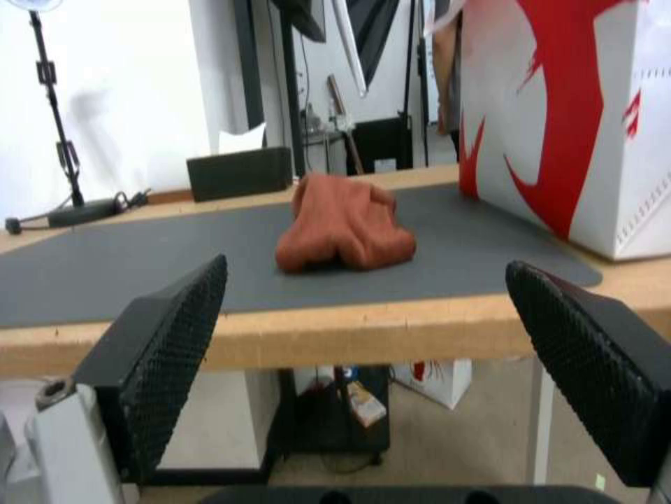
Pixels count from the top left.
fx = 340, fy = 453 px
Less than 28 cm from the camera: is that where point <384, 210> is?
No
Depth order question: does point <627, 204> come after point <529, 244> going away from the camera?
No
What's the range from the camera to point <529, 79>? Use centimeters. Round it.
About 32 cm
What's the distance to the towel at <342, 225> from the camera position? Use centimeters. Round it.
About 31 cm
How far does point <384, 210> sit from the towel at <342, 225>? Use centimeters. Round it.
About 7 cm
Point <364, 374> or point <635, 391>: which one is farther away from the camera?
Point <364, 374>
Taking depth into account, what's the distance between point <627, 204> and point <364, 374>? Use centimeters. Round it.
About 127 cm
